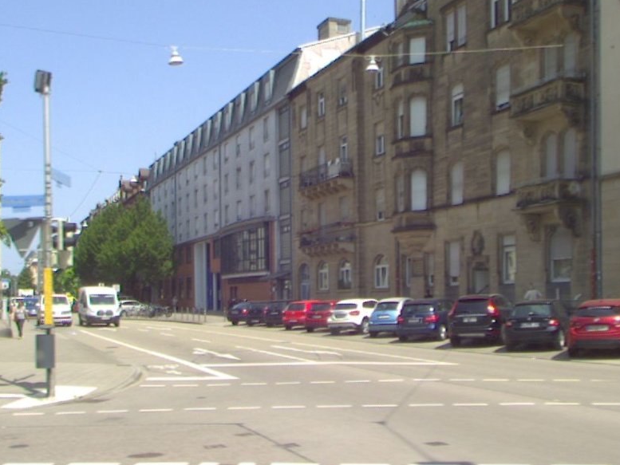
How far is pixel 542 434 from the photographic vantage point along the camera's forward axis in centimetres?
950

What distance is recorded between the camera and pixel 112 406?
13296mm

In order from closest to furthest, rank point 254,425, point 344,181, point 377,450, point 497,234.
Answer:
point 377,450
point 254,425
point 497,234
point 344,181

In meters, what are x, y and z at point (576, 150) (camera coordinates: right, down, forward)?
(10.14, -2.97, 30.70)

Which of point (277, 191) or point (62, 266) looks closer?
point (62, 266)

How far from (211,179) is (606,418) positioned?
68.8 m

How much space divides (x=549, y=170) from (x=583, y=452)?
999 inches

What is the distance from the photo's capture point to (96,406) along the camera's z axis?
13287mm

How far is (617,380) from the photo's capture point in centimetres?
1613

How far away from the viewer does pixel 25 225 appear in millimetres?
14734

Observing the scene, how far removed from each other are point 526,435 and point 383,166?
35.8 m

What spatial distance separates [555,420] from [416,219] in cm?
2957

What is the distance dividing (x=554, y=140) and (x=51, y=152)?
896 inches

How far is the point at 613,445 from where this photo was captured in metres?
8.72

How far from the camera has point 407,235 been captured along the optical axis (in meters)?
40.2

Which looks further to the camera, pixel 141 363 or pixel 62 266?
pixel 141 363

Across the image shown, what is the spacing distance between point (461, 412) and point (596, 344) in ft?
33.9

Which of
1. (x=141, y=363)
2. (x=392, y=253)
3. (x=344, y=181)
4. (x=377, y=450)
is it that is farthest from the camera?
(x=344, y=181)

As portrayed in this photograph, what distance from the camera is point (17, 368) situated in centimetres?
1824

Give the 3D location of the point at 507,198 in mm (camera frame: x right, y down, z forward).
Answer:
(8446, -1351, 34201)

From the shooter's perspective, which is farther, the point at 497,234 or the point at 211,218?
the point at 211,218

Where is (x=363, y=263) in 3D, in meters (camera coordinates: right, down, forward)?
(3.15, 1.82, 46.44)

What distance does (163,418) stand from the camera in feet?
37.7
